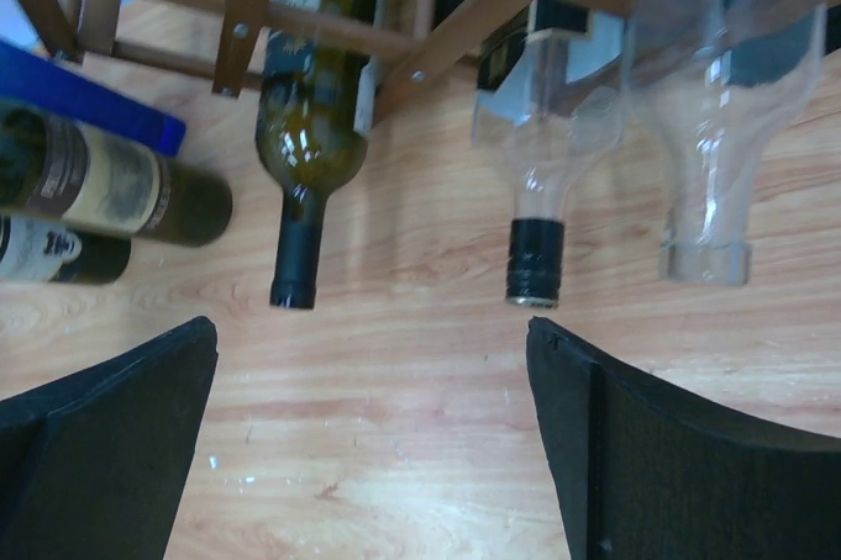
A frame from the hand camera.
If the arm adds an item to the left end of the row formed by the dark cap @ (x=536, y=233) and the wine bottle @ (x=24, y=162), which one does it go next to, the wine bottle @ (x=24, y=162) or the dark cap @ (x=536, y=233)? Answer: the wine bottle
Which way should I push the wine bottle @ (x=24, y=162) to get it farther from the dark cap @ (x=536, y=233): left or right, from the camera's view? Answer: left
